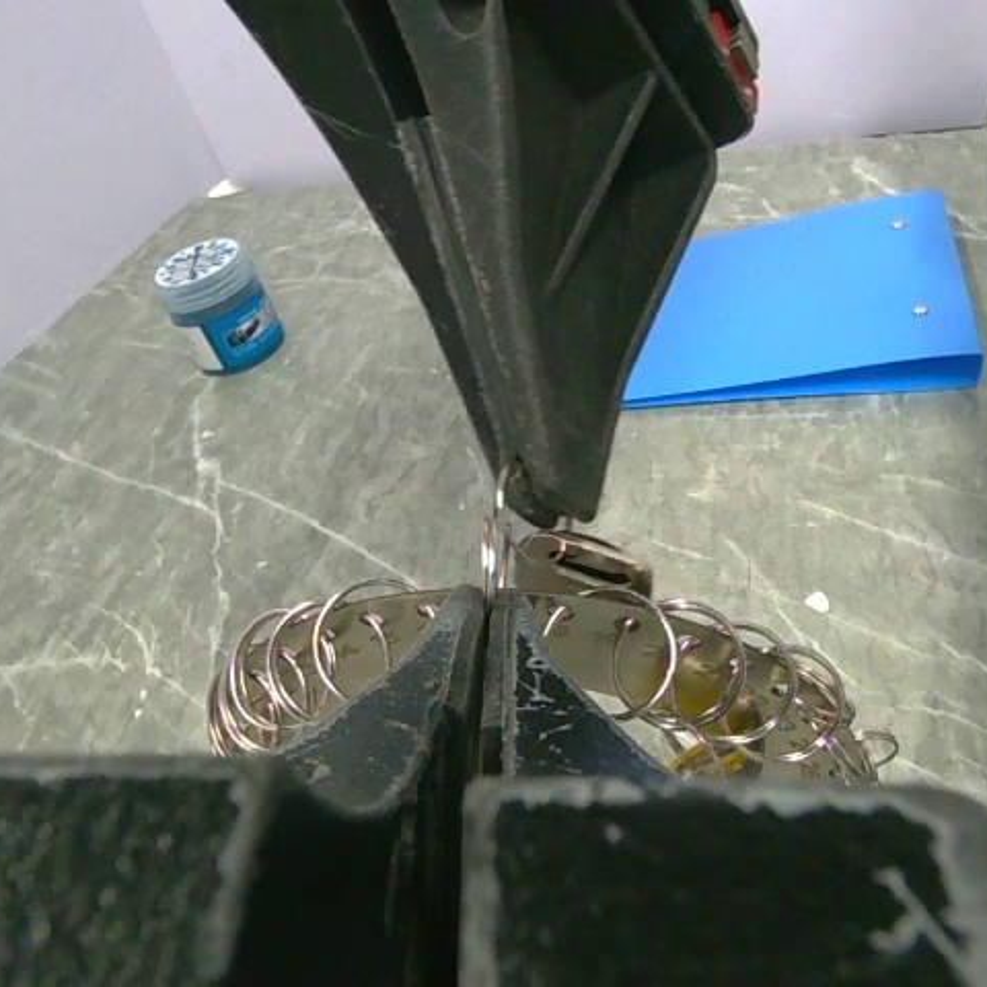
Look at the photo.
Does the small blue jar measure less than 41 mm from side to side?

nope

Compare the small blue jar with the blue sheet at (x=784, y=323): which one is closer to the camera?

the blue sheet

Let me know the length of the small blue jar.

86 mm

